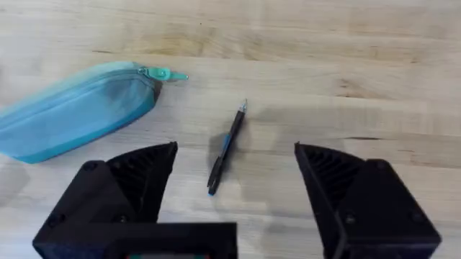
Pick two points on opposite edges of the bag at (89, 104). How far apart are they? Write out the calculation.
Physical size ≈ 9.3 cm
Endpoints: (76, 74), (103, 135)
Apparent size = √((103 - 76)² + (135 - 74)²) = 67 px
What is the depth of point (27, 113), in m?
0.304
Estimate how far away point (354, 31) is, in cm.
38.4
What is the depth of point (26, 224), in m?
0.398
